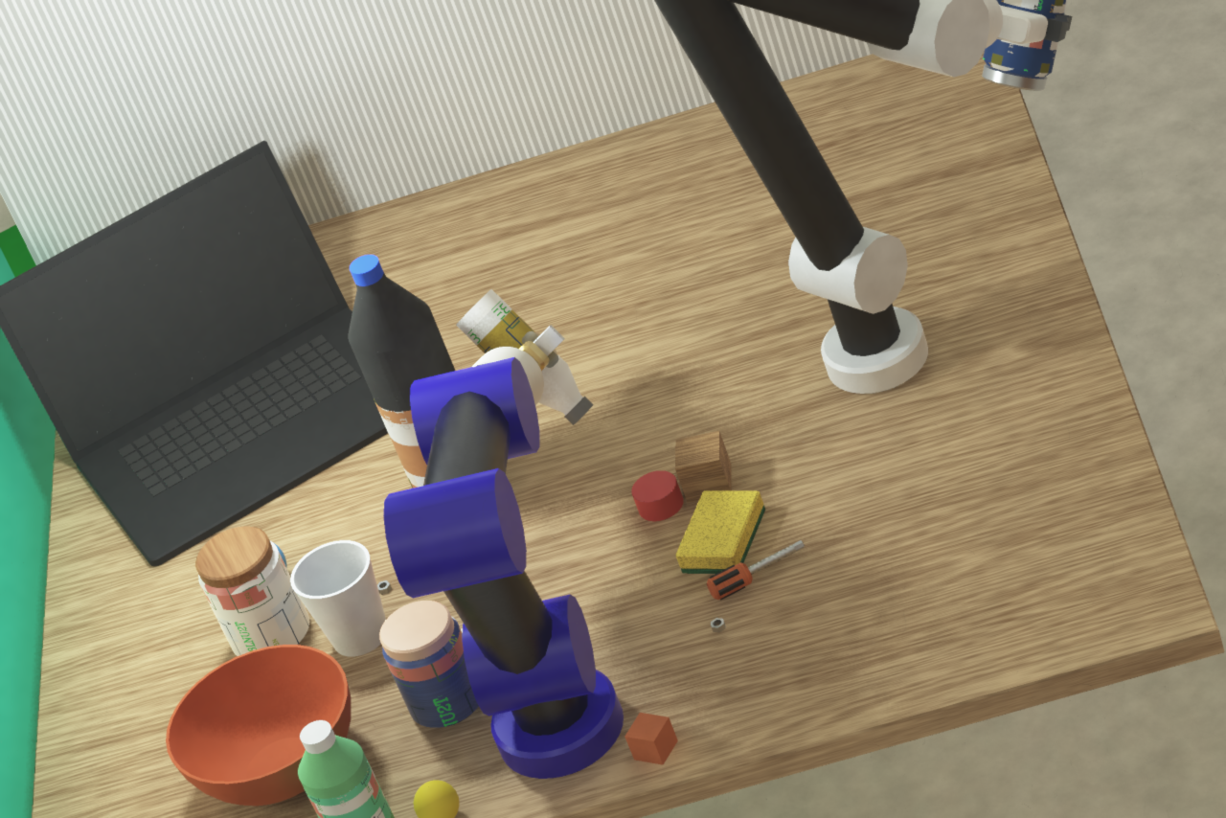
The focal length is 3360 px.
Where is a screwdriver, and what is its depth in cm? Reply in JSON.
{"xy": [743, 574], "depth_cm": 325.7}
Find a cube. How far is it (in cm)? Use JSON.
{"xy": [651, 738], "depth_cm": 309.8}
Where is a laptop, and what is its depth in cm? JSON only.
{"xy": [194, 355], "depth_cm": 376.3}
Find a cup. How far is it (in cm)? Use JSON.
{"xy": [342, 596], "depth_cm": 329.9}
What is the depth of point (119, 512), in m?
3.642
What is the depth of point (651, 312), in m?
3.663
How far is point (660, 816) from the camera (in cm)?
418.0
